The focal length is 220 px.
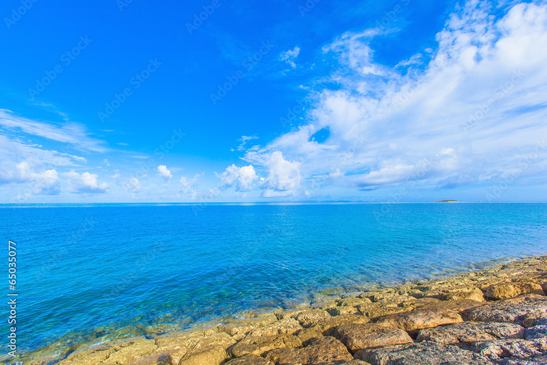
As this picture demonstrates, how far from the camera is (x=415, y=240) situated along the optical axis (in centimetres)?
5097

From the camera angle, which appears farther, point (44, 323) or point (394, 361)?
point (44, 323)

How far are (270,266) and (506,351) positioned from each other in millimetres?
27574

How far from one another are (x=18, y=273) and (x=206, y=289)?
28.1 metres

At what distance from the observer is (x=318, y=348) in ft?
36.7

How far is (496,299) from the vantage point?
17031mm

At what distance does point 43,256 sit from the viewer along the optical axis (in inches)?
1535

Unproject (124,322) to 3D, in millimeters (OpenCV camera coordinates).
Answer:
(-12774, 11954, 18781)

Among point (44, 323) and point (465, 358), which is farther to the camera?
point (44, 323)

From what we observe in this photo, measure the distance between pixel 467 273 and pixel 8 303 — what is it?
51.3m

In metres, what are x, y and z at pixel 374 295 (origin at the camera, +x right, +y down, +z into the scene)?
(9.69, 10.87, 21.05)

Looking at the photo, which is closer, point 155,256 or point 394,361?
point 394,361

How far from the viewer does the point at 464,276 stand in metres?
26.7

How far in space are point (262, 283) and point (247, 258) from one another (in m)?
11.4

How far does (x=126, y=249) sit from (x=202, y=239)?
54.3 feet

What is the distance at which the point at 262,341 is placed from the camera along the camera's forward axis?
13.8m

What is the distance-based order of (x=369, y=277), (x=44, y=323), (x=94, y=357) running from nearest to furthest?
(x=94, y=357) < (x=44, y=323) < (x=369, y=277)

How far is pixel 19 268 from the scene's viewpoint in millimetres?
32531

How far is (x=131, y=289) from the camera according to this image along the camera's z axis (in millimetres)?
25312

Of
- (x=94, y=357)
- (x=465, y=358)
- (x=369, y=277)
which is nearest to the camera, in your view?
(x=465, y=358)

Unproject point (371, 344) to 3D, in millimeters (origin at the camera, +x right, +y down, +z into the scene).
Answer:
(4918, 8156, 11039)

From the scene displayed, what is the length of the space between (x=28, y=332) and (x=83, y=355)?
8.66m

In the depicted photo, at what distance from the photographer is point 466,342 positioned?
994 centimetres
